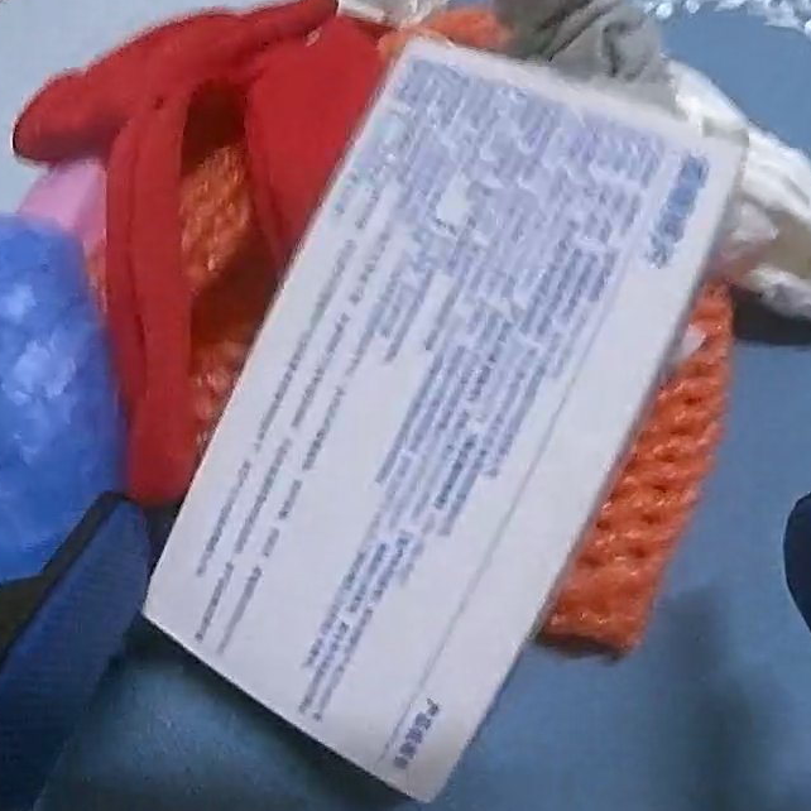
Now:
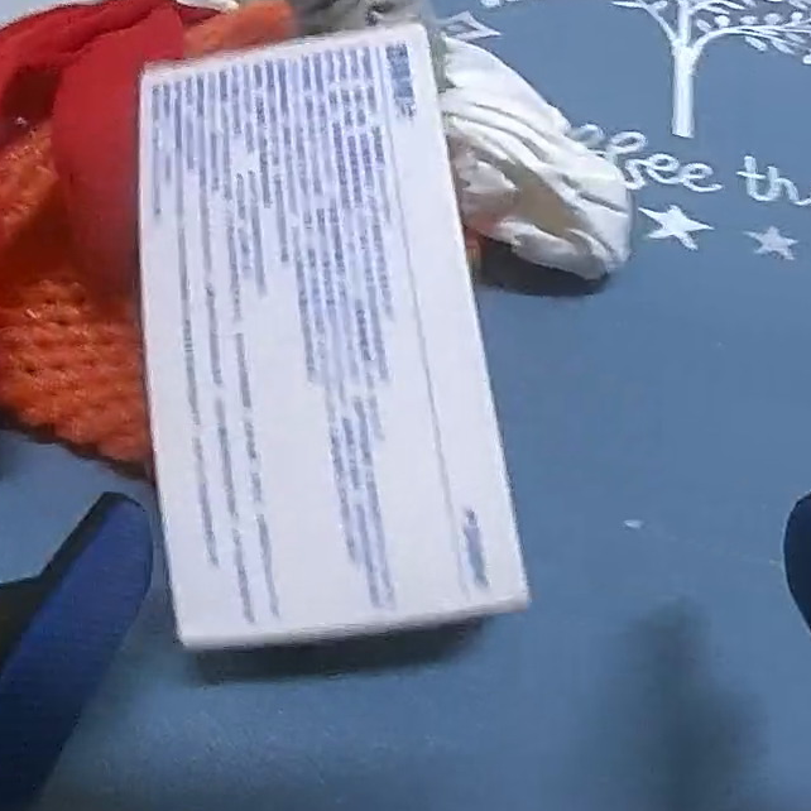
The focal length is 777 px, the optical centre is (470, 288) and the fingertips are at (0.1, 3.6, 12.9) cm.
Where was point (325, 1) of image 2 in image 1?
[555, 18]
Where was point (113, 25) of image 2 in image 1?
[275, 37]
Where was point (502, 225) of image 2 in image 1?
[756, 273]
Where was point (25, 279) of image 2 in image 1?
[209, 340]
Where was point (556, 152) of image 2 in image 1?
out of view
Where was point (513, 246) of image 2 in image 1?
[764, 296]
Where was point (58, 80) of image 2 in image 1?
[245, 97]
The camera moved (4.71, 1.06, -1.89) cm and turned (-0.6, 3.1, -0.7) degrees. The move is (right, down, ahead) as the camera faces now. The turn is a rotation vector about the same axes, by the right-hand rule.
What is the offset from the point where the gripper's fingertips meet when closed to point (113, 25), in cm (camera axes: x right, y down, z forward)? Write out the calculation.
In image 1: (275, 37)
Lens distortion: too large to triangulate
Depth ≈ 19.3 cm
Right of the camera ≈ -10.1 cm
Down from the camera ≈ -7.4 cm
From the fingertips = (right, down, depth) - fingertips = (-10.1, -7.4, 19.3) - (0.1, 3.6, 12.9) = (-10.2, -11.0, 6.4) cm
Between the fingers? no
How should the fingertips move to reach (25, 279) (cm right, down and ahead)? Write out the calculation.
In image 1: (209, 340)
Lens distortion: too large to triangulate
Depth ≈ 16.8 cm
Right of the camera ≈ -10.9 cm
Down from the camera ≈ -0.2 cm
From the fingertips = (right, down, depth) - fingertips = (-10.9, -0.2, 16.8) - (0.1, 3.6, 12.9) = (-11.0, -3.8, 3.9) cm
Between the fingers? no
